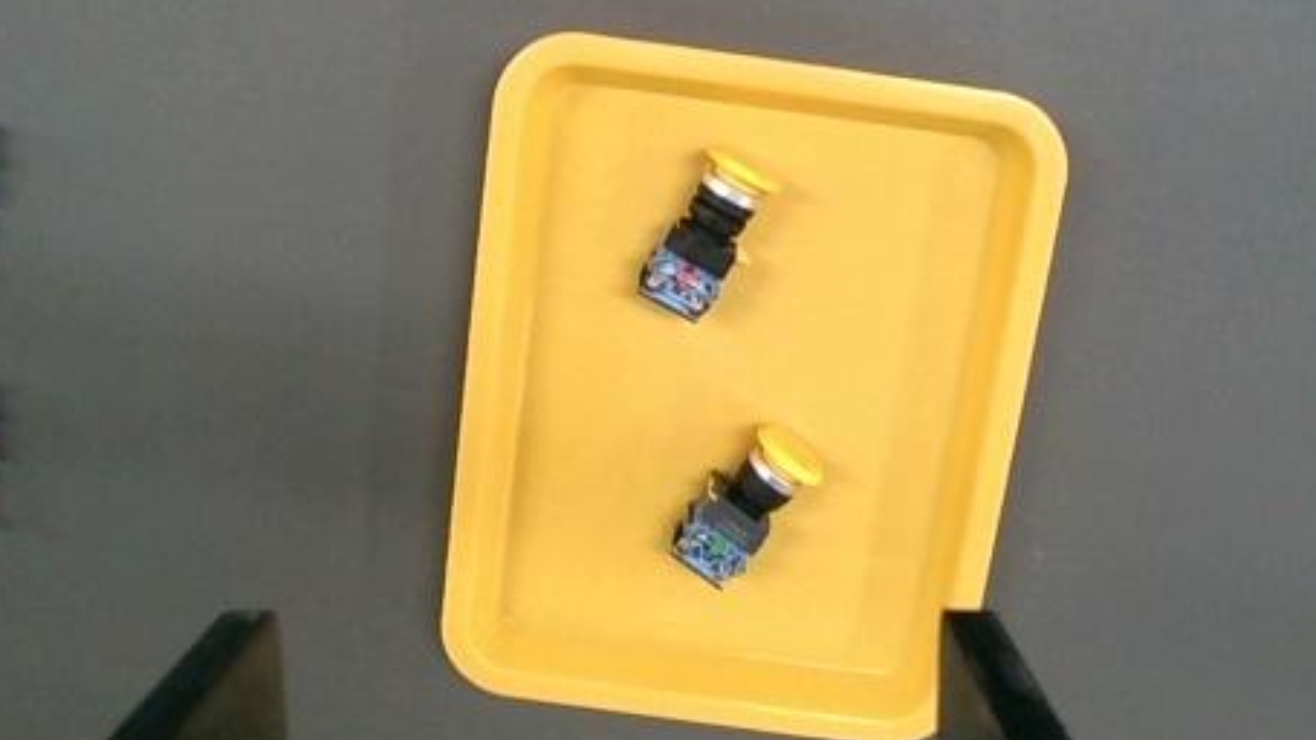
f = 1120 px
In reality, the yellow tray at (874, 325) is 26.6 cm wide.
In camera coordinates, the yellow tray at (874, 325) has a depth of 55.5 cm.
